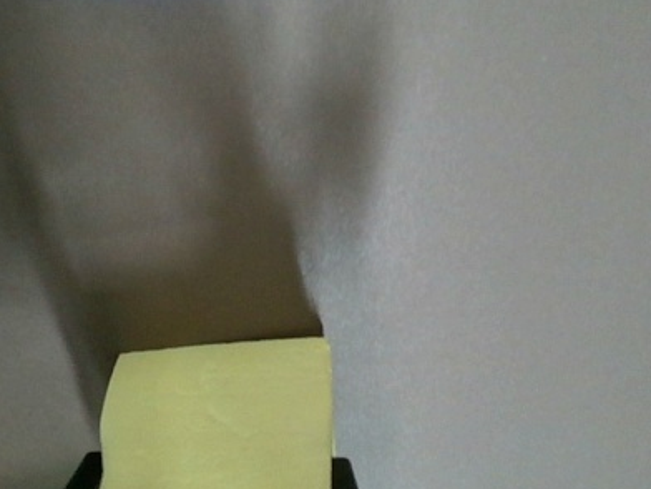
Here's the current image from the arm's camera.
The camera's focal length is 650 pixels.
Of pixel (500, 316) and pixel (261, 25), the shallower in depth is pixel (261, 25).
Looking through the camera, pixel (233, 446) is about 5.6 in away.
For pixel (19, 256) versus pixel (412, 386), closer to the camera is pixel (19, 256).
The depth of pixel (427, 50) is 5.9 in.
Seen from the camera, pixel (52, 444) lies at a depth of 7.5 in.
